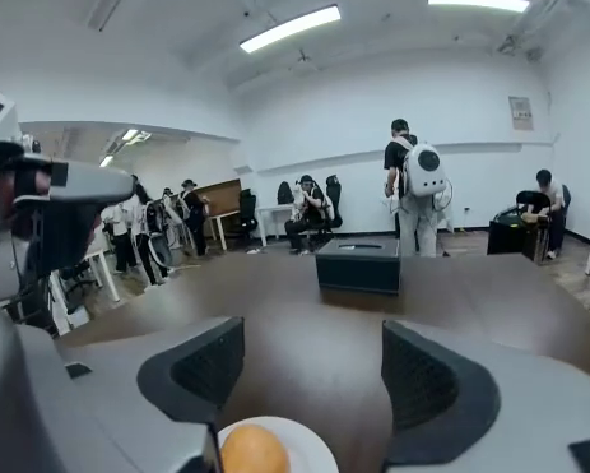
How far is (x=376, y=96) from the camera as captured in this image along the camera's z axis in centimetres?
280.9

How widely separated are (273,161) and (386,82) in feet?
8.996

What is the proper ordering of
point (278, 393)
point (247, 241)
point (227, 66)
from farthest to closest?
point (247, 241) > point (227, 66) > point (278, 393)

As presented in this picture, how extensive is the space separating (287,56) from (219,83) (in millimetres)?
1482

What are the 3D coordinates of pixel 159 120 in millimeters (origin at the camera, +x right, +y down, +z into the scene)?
(-2019, -1669, 2281)

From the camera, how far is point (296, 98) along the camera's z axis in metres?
3.407

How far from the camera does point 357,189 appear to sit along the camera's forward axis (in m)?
3.555

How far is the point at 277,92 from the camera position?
138.02 inches

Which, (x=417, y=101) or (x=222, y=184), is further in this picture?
(x=222, y=184)

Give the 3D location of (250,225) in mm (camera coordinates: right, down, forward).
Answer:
(-976, -247, 4185)

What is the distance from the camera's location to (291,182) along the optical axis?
4067 millimetres

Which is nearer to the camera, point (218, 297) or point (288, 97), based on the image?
point (218, 297)

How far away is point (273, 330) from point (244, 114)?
15.782 feet

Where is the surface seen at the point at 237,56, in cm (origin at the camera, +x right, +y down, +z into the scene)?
(-108.8, -317.8, 261.8)

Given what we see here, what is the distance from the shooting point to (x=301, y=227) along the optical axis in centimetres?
319.6

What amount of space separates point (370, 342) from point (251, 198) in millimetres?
4032

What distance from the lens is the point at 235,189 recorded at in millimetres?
4574

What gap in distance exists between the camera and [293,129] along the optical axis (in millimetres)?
3640

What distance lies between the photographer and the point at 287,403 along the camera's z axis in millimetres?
230

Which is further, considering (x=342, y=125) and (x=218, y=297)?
(x=342, y=125)

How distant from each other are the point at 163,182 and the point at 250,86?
4.351 meters

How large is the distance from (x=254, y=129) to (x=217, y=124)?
3.026 feet

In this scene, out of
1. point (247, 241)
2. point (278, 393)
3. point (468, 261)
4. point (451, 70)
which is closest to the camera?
point (278, 393)
